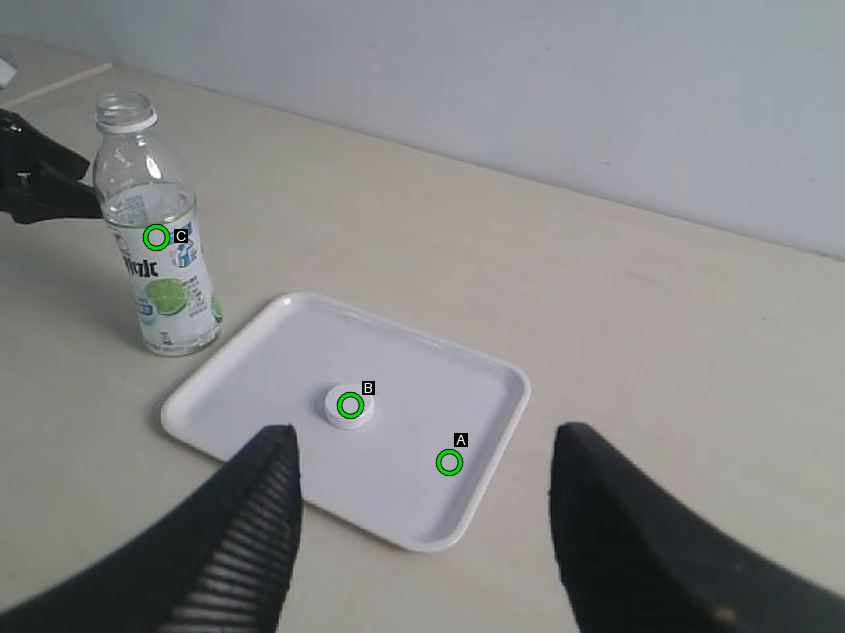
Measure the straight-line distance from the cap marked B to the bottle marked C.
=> Roughly 19.7 centimeters.
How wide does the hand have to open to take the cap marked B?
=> Best guess: 4.3 centimeters.
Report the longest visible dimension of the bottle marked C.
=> I'd put the bottle marked C at 22.2 centimeters.
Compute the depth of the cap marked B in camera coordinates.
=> Around 52.7 centimeters.
